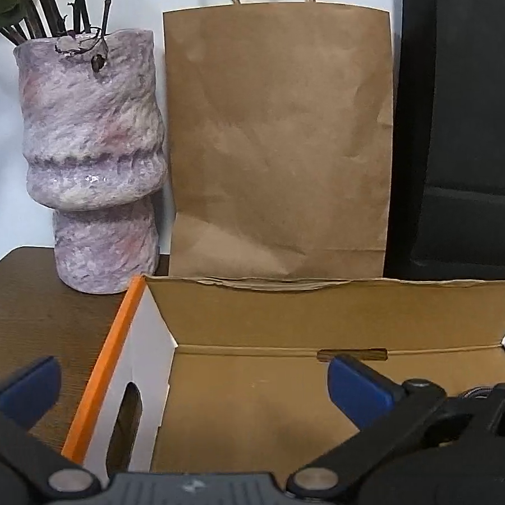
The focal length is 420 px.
**Please report the distance between the lens and the brown paper bag. A rough figure will do.**
0.33 m

**Does the vase fit in 0.08 m of space side to side? Answer yes or no.**
no

**So how far is the brown paper bag seen at (280,94) from the cardboard box seen at (220,362)? A rough figure will do.**
0.22 m

**Depth reading at the cardboard box seen at (220,362)? A rough figure will do.**
0.31 m

**How far off is the vase from whoever took this picture? A rough figure will do.**
0.31 m

